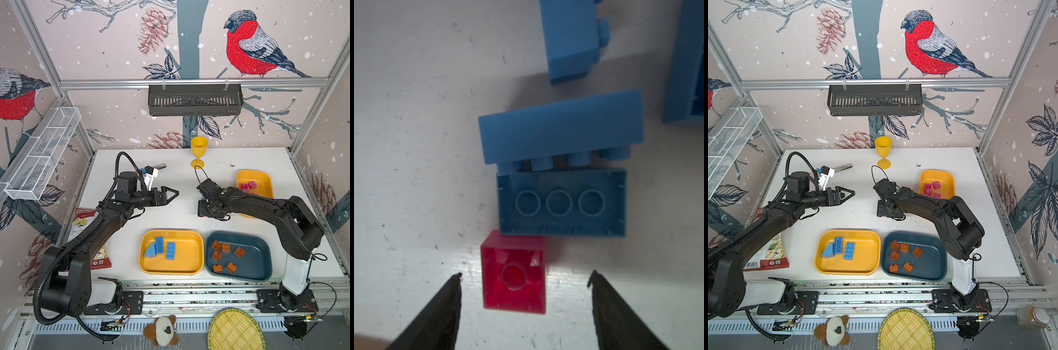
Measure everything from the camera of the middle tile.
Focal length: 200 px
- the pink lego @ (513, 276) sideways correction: Left by 0.006 metres.
